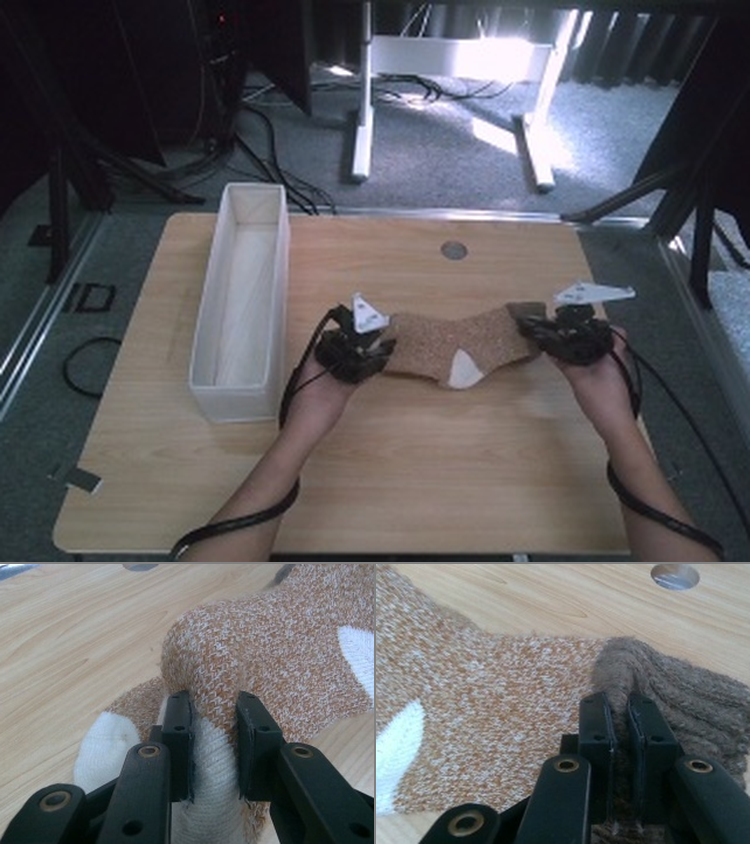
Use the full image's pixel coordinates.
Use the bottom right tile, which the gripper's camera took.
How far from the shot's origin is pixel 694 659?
0.786 ft

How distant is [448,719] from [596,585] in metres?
0.207

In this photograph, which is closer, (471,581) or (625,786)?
(625,786)

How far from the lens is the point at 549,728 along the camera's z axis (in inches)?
6.26

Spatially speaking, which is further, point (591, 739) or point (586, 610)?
point (586, 610)

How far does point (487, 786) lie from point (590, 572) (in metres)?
0.252

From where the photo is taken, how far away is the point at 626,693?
0.114m

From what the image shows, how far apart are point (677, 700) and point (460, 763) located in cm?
10.9

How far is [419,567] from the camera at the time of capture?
338 millimetres

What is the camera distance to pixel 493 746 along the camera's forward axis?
15.5 cm

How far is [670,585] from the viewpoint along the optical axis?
294mm

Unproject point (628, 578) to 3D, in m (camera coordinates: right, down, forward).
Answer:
(0.067, -0.129, 0.303)

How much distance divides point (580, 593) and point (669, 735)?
0.247m

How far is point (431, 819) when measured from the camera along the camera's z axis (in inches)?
7.43

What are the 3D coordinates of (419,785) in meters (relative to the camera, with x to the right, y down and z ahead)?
(-0.069, 0.039, 0.149)

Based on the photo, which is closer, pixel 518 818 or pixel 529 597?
pixel 518 818

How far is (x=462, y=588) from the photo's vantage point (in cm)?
31.3
